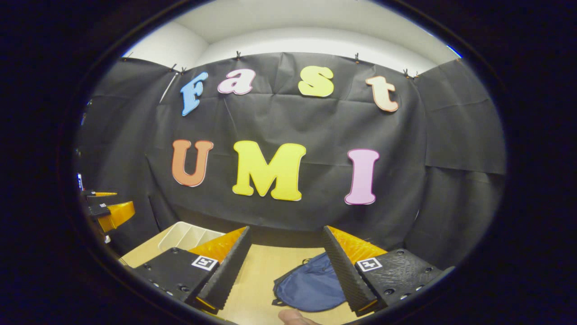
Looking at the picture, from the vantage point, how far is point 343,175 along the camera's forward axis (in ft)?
2.165

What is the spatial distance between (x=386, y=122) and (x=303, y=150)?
1.618 feet

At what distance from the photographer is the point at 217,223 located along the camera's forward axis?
0.745m

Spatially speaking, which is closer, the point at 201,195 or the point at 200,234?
the point at 200,234

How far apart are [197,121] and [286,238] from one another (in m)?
0.895

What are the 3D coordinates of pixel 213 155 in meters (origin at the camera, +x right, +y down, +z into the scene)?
(-0.381, -0.124, 0.729)

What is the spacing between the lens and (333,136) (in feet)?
2.172

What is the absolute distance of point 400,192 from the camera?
63.0cm

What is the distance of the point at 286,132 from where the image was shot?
68.4 centimetres

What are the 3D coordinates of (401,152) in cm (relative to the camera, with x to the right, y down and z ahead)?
(63.2, -14.3, 61.2)

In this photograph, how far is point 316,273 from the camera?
519mm

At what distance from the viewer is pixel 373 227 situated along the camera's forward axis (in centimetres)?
66.2

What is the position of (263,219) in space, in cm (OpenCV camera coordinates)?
(-10.5, 24.7, 71.4)

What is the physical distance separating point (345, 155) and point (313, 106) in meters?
0.315

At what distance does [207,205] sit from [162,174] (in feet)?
1.471

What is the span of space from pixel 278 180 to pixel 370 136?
524 mm

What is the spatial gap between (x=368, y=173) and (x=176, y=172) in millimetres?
1087

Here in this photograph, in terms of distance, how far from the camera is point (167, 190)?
0.766 meters

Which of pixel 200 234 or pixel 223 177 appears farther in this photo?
pixel 223 177

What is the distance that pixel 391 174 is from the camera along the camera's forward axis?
0.632 m
